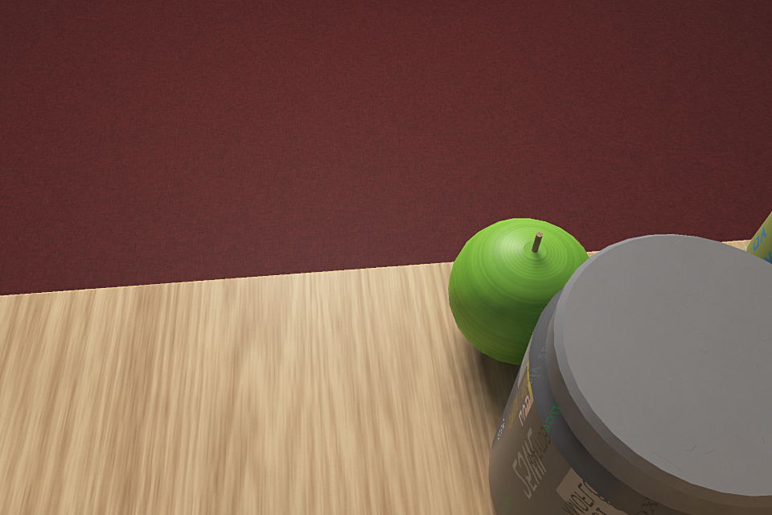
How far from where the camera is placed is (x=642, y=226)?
4.344 ft

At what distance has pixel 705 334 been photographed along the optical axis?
17.3 centimetres

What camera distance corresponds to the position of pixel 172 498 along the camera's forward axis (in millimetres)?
260

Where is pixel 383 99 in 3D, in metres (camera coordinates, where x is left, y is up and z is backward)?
(0.005, 0.378, -1.555)

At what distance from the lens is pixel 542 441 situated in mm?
183

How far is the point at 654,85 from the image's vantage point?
62.62 inches

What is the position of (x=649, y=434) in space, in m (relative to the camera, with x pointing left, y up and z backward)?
(-0.063, -0.043, -0.156)

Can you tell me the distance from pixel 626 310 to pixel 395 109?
55.27 inches

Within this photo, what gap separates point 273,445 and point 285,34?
1.60m

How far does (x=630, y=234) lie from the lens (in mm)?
1311

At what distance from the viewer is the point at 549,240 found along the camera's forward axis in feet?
0.87

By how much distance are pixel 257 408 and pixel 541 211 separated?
114.1 cm

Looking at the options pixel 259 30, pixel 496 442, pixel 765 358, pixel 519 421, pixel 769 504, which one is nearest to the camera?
pixel 769 504

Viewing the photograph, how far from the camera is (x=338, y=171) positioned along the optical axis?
1.41 metres

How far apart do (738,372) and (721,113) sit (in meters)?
1.58

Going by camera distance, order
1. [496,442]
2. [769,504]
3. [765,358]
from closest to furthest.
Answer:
1. [769,504]
2. [765,358]
3. [496,442]

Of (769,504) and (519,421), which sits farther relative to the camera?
(519,421)

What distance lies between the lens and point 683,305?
0.18 m

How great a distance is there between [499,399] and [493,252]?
0.07 m

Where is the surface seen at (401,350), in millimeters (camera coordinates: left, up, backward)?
(-7, -43, -300)

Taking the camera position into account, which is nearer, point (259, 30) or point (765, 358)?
point (765, 358)

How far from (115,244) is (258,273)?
0.30 metres
